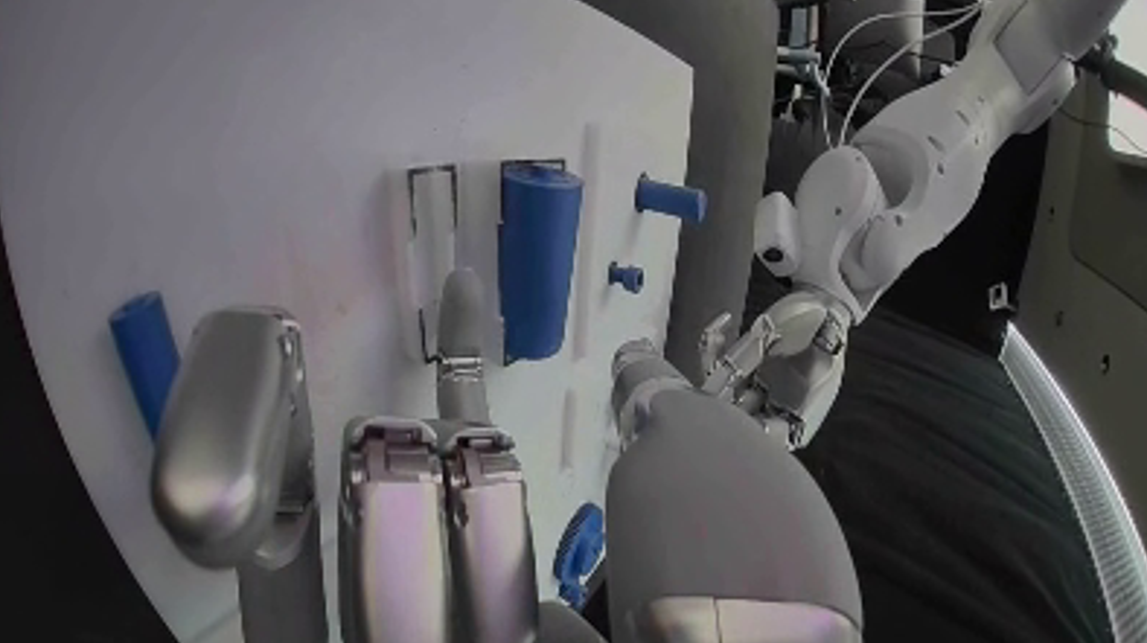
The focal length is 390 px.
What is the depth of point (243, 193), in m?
0.085
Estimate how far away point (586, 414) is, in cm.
25.6
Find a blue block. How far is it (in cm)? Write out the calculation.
Position in the image: (537, 257)
Edges: (500, 260), (576, 264)
Span in pixels = sqrt((576 - 500)**2 + (264 - 260)**2) = 76 px
Real span ~ 3.0 cm
Depth = focal length * real span / span in pixels = 390 * 3.0 / 76 = 15.4 cm
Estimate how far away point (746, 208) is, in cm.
50.6
